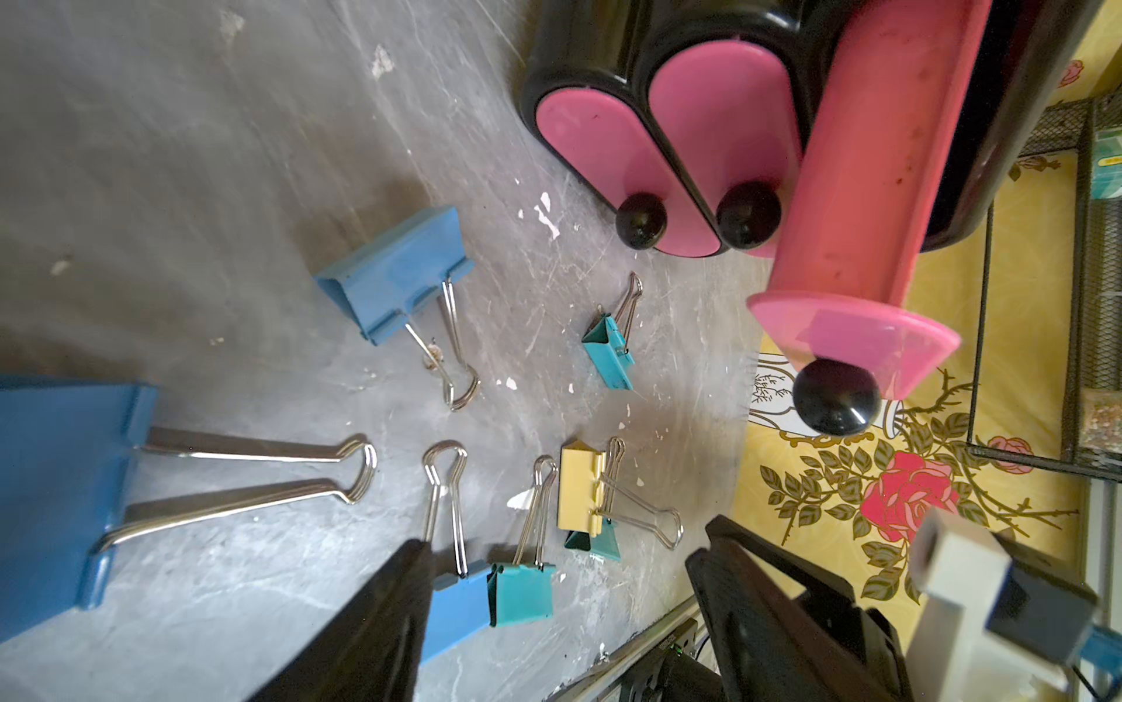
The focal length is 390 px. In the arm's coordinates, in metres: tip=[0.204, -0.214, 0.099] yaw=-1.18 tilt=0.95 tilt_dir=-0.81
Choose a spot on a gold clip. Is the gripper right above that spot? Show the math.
Gold clip: pixel (578, 492)
Spot straight below the gripper: (371, 455)
Offset right in the picture ≈ 0.123 m
Offset up in the picture ≈ -0.066 m
Picture right, in the arm's axes = (cos(yaw), sin(yaw)) = (cos(-1.18), sin(-1.18)) = (0.381, -0.925)
Picture up, in the arm's axes = (-sin(yaw), cos(yaw)) = (0.925, 0.381)
Move = offset right × picture right + offset up × picture up = 0.123 × (0.381, -0.925) + (-0.066) × (0.925, 0.381) = (-0.014, -0.139) m
Target = tip + move = (0.204, -0.214) + (-0.014, -0.139) = (0.190, -0.353) m
Length of the move = √((-0.014)² + (-0.139)²) = 0.140 m
Lined up (within 0.02 m)? 0.140 ≥ 0.02, so no
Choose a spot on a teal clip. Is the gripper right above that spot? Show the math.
Teal clip: pixel (599, 543)
Spot straight below the gripper: (371, 455)
Offset right in the picture ≈ 0.145 m
Offset up in the picture ≈ -0.110 m
Picture right, in the arm's axes = (cos(yaw), sin(yaw)) = (cos(-1.18), sin(-1.18)) = (0.381, -0.925)
Picture up, in the arm's axes = (-sin(yaw), cos(yaw)) = (0.925, 0.381)
Move = offset right × picture right + offset up × picture up = 0.145 × (0.381, -0.925) + (-0.110) × (0.925, 0.381) = (-0.047, -0.176) m
Target = tip + move = (0.204, -0.214) + (-0.047, -0.176) = (0.157, -0.390) m
Length of the move = √((-0.047)² + (-0.176)²) = 0.182 m
Lined up (within 0.02 m)? 0.182 ≥ 0.02, so no
